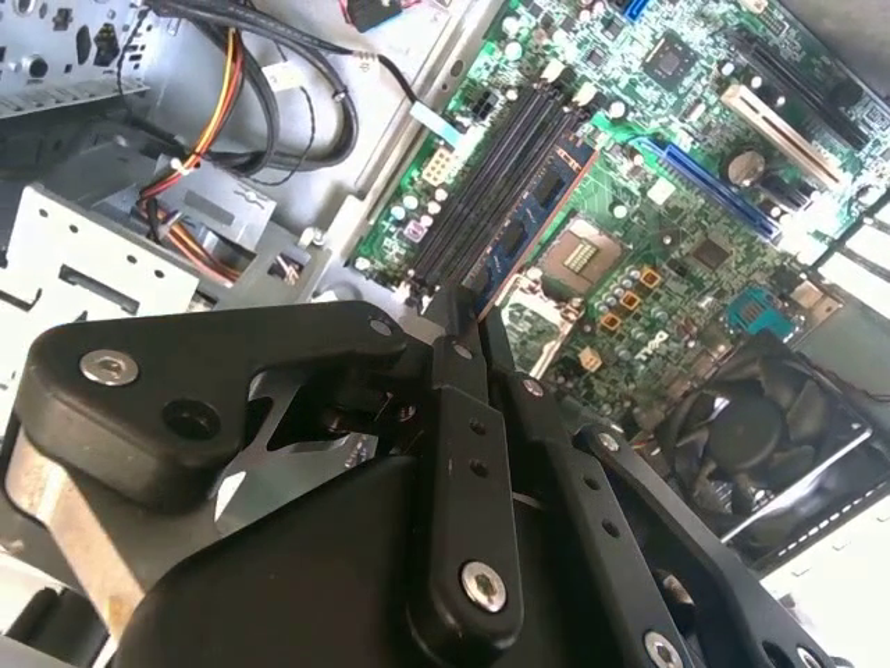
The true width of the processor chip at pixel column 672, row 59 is 2.4 centimetres.
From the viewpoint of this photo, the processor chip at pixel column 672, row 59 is 28.9 centimetres away.
